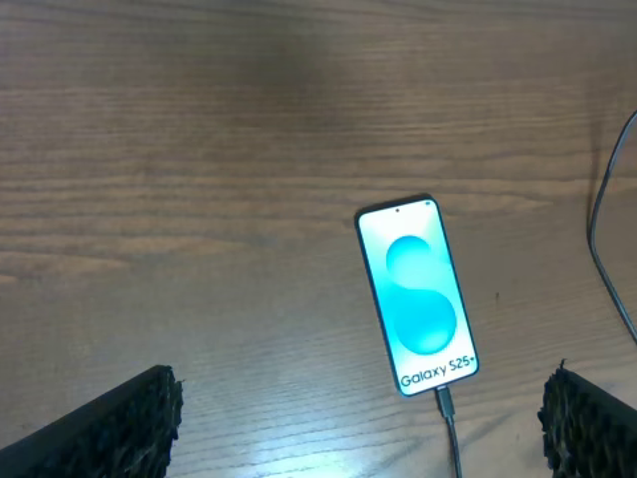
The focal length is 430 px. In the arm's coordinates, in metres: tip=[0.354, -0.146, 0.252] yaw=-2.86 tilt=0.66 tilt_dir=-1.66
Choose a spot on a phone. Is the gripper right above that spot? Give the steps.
Phone: at (425, 327)
Spot straight below the gripper: (276, 329)
Offset right in the image ≈ 0.122 m
Offset up in the image ≈ 0.002 m
Image right, in the arm's axes = (cos(yaw), sin(yaw)) = (cos(-2.86), sin(-2.86)) = (-0.961, -0.278)
Image up, in the arm's axes = (-sin(yaw), cos(yaw)) = (0.278, -0.961)
Move = offset right · image right + offset up · image up = 0.122 · (-0.961, -0.278) + 0.002 · (0.278, -0.961) = (-0.117, -0.036) m
New position = tip + move = (0.354, -0.146) + (-0.117, -0.036) = (0.237, -0.182) m
Length of the move = √((-0.117)² + (-0.036)²) = 0.122 m
Lined up (within 0.02 m)? 0.122 ≥ 0.02, so no
